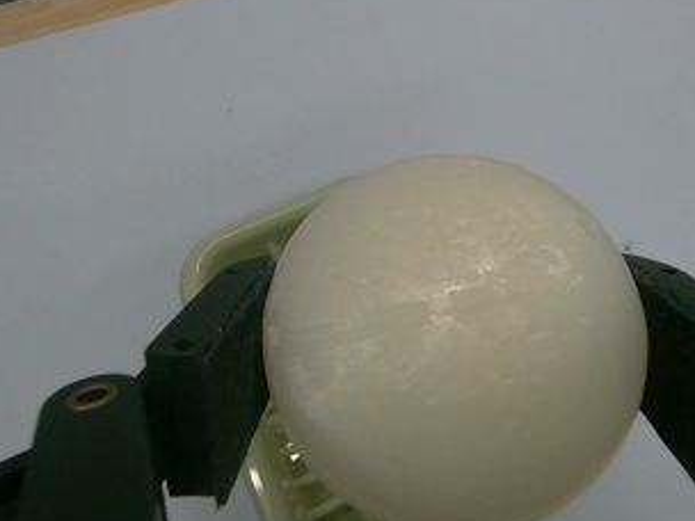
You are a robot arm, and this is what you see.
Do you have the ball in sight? Yes.
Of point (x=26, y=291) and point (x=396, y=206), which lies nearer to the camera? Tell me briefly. Point (x=396, y=206), by the look of it.
